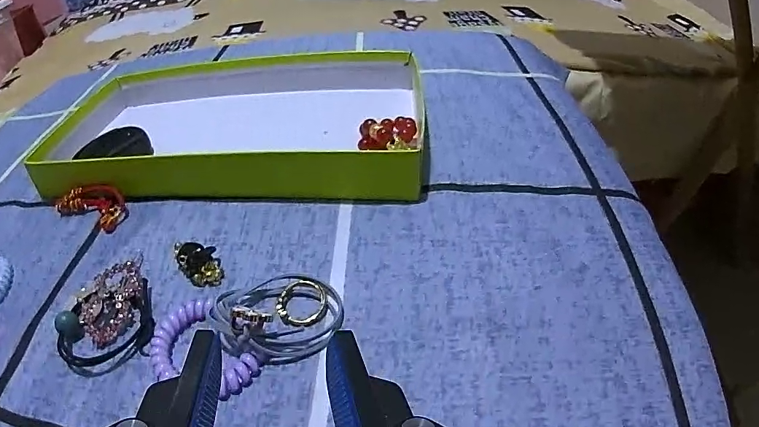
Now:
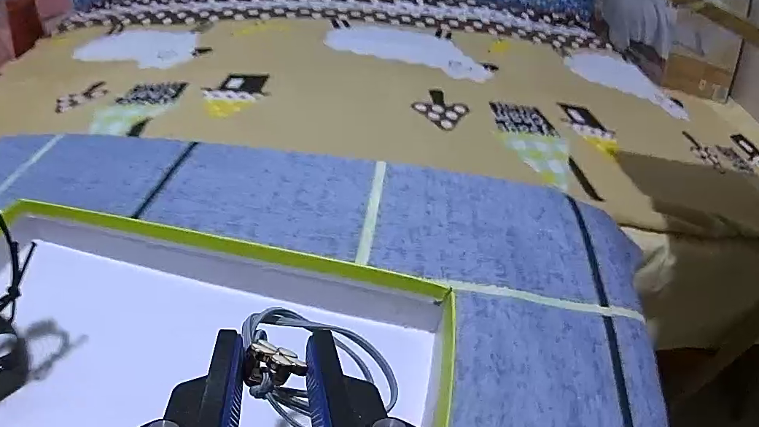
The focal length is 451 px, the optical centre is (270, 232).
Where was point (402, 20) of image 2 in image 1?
out of view
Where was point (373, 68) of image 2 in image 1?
[346, 5]
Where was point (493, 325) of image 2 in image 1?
[448, 82]
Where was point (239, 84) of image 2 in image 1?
[240, 29]
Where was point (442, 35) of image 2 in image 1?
out of view
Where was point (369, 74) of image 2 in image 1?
[343, 9]
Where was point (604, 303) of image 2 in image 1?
[525, 72]
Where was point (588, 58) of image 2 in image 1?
out of view
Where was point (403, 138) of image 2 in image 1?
hidden
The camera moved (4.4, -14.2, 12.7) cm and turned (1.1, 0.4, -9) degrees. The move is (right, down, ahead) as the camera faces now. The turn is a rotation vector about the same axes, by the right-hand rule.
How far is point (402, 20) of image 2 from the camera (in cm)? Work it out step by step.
Match in image 1: out of view, so can't triangulate
Depth by eye ≈ 95.9 cm
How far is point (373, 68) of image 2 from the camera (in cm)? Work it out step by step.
Match in image 1: (346, 5)
Lens distortion: too large to triangulate
Depth by eye ≈ 70.7 cm
